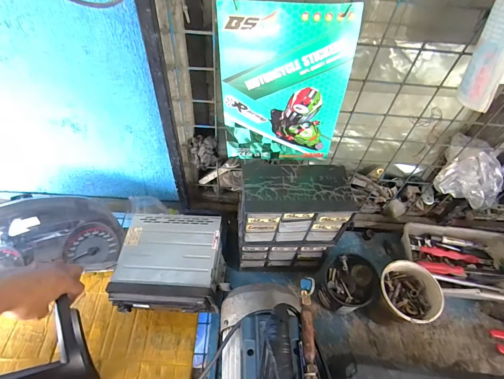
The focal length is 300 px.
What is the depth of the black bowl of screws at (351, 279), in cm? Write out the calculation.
Endpoints: (318, 283), (377, 283)
True size: about 11.7 cm
Size in the image = 377 - 318 = 59 px
Distance = focal length * true size / size in the image = 300 * 11.7 / 59 = 59.5 cm
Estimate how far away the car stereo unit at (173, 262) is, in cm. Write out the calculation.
Endpoints: (108, 283), (224, 283)
True size: about 21.7 cm
Size in the image = 224 - 108 = 116 px
Distance = focal length * true size / size in the image = 300 * 21.7 / 116 = 56.1 cm
